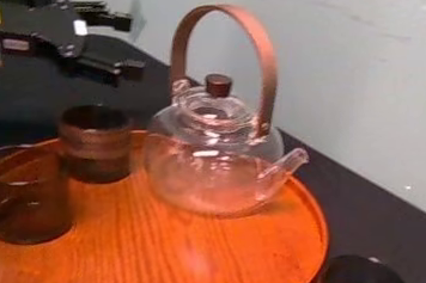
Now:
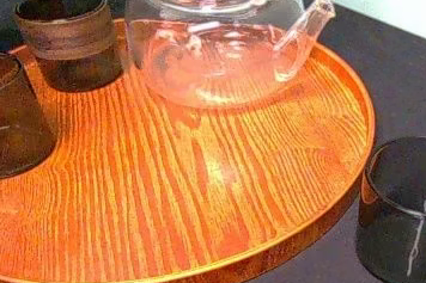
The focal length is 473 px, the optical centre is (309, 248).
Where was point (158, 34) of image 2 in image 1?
[170, 152]
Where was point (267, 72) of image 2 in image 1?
[249, 191]
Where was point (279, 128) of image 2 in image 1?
[254, 235]
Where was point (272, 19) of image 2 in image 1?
[259, 155]
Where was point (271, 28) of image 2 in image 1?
[257, 160]
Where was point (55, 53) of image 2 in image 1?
[84, 153]
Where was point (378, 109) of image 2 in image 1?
[331, 231]
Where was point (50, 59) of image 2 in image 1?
[79, 156]
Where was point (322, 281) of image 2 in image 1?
out of view
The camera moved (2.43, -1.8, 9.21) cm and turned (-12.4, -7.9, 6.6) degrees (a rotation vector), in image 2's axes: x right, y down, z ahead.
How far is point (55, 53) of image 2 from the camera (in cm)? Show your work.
Match in image 1: (84, 153)
Lens distortion: small
With the camera's turn undone = (84, 153) rotated by (12.4, 7.9, -6.6) degrees = (133, 73)
Parallax in x = 133 − 55 = 78 px
Pixels from centre = 133 − 309 = -176 px
Depth = (focal length × move right − pixels from centre × move ahead) ÷ parallax = (473 × 2.43 − (-176) × 9.21) ÷ 78 = (1149.39 − (-1620.96)) ÷ 78 = 2770.35 ÷ 78 = 35.5 cm
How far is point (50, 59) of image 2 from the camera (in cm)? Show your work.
Match in image 1: (79, 156)
Lens distortion: small
With the camera's turn undone = (79, 156) rotated by (12.4, 7.9, -6.6) degrees = (129, 77)
Parallax in x = 129 − 50 = 79 px
Pixels from centre = 129 − 309 = -180 px
Depth = (focal length × move right − pixels from centre × move ahead) ÷ parallax = (473 × 2.43 − (-180) × 9.21) ÷ 79 = (1149.39 − (-1657.8)) ÷ 79 = 2807.19 ÷ 79 = 35.5 cm
